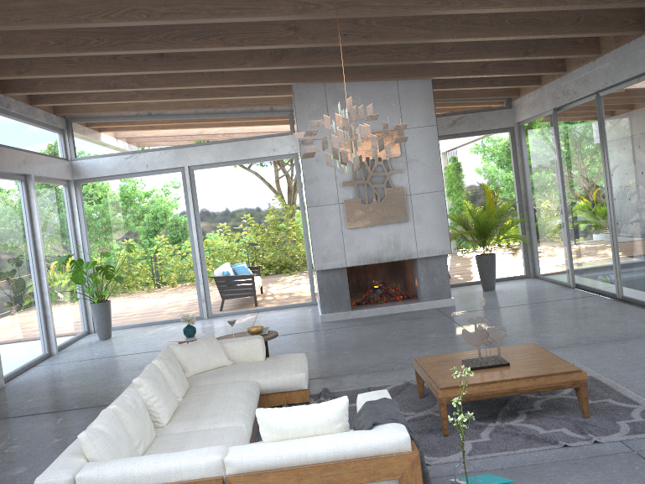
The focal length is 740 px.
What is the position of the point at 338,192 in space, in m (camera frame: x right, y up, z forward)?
(0.23, 0.73, 10.92)

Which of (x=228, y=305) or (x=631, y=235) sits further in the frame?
(x=228, y=305)

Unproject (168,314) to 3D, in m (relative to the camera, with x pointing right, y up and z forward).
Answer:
(-2.71, -1.27, 13.07)

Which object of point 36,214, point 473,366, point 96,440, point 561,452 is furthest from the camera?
point 36,214

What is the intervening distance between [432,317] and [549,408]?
4744 mm

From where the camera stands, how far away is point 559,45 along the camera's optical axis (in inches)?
360

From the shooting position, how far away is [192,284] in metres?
13.1

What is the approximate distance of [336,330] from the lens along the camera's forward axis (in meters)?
10.2

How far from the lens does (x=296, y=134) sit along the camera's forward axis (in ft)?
17.7

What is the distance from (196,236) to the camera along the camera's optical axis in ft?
42.5

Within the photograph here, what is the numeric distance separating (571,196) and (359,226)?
3243 mm

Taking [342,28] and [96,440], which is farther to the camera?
[342,28]

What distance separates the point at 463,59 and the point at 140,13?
13.7 ft

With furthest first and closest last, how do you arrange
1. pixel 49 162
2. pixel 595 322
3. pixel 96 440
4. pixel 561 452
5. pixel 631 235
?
1. pixel 49 162
2. pixel 631 235
3. pixel 595 322
4. pixel 561 452
5. pixel 96 440

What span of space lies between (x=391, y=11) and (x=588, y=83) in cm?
411

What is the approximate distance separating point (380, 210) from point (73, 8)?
217 inches

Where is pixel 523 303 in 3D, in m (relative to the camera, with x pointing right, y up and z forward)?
(2.84, -0.86, 10.51)

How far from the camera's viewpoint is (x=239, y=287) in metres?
13.1

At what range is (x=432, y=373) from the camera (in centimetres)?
559

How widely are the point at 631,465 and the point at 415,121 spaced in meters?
7.29

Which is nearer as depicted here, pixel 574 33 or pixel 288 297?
pixel 574 33

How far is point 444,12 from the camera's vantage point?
6806mm

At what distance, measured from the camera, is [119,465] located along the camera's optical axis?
375 cm
